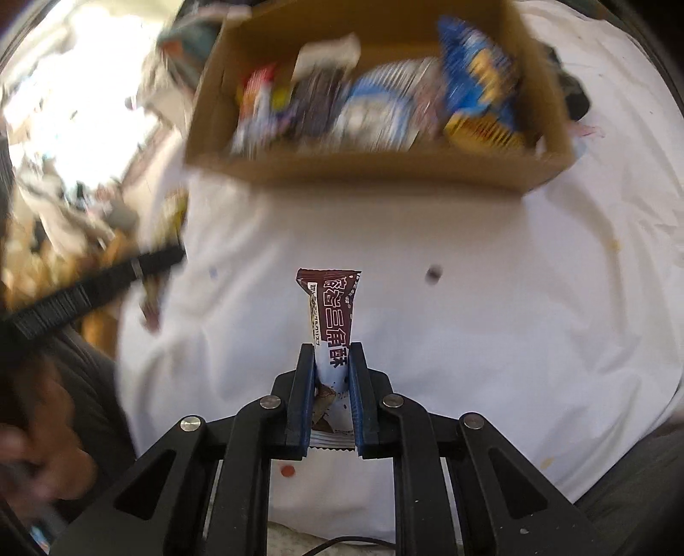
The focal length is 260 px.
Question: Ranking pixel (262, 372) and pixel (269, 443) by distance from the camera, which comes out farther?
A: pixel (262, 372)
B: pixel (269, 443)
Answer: A: pixel (262, 372)

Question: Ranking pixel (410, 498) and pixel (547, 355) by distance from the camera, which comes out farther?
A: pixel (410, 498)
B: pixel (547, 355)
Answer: B: pixel (547, 355)

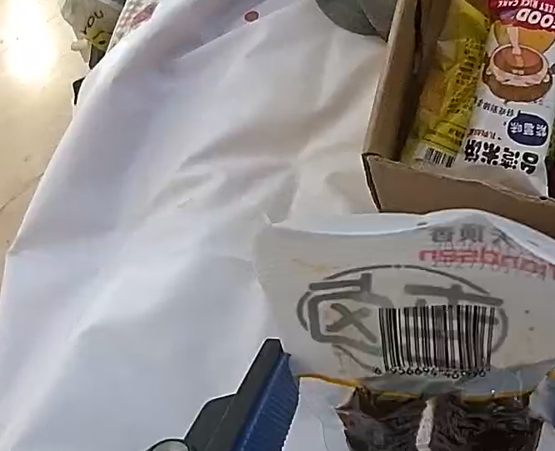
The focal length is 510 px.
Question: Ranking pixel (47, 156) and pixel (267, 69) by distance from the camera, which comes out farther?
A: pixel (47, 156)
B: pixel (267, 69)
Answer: A: pixel (47, 156)

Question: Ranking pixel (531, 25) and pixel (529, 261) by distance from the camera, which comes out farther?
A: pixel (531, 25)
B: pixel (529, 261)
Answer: A: pixel (531, 25)

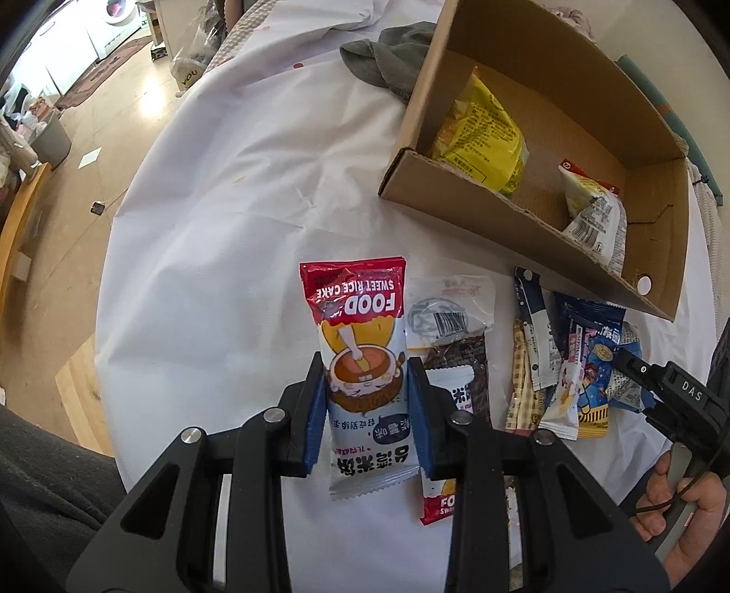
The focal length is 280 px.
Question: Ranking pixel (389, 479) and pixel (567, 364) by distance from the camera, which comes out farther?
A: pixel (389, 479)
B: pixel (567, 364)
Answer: B: pixel (567, 364)

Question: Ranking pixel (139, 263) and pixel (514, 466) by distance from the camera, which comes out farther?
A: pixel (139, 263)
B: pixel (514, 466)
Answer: A: pixel (139, 263)

